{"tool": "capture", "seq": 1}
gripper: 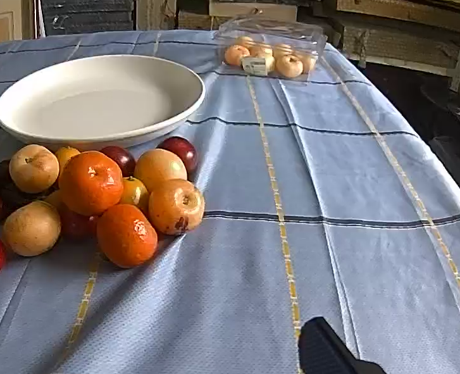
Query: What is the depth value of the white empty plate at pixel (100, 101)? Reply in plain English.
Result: Maybe 487mm.
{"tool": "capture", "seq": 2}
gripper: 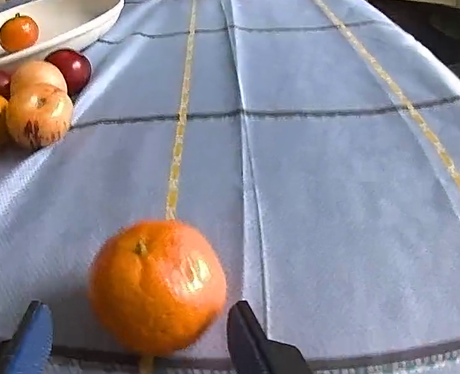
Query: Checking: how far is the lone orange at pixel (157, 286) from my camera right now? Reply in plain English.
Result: Maybe 113mm.
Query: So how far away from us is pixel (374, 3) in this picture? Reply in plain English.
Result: 1304mm or so.
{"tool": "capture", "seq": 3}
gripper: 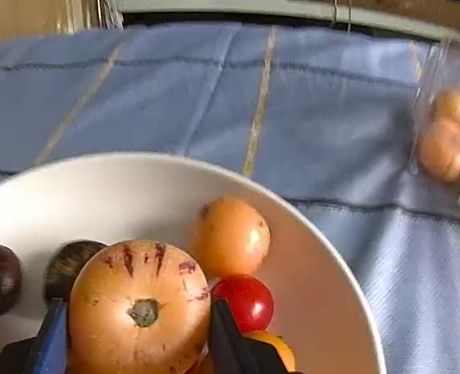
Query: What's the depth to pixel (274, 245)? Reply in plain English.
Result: It's about 188mm away.
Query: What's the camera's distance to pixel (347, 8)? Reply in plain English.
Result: Roughly 1006mm.
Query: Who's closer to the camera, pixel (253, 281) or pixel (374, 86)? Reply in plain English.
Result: That's pixel (253, 281).
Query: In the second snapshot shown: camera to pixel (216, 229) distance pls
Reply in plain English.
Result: Somewhere near 179mm.
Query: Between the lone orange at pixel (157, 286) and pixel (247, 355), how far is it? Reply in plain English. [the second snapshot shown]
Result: I'd say 35mm.
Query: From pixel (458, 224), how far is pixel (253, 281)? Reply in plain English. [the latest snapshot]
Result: 159mm or so.
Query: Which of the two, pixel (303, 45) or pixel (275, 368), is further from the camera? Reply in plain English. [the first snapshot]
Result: Probably pixel (303, 45).
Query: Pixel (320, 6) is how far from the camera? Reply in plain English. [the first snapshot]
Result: 1443mm.
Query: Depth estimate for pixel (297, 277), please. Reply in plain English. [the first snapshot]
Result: Roughly 290mm.
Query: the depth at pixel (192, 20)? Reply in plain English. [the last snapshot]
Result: Roughly 1159mm from the viewpoint.
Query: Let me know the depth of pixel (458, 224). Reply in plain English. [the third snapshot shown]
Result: It's about 228mm away.
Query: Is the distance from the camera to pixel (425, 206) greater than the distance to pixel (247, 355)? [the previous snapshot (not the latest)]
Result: yes
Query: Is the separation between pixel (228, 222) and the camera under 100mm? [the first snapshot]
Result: no
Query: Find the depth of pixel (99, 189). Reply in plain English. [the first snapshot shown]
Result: Roughly 262mm.
